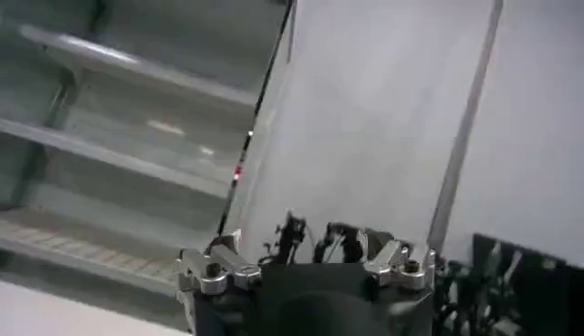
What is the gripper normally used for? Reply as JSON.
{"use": "grasping and holding objects"}
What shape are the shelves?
The shelves are long, flat and straight-edged.
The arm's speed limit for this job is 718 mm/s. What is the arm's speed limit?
The arm's speed limit is 718 mm/s.
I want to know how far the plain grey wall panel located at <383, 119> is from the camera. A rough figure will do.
Estimated at 1.7 m.
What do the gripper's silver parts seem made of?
Bare metal
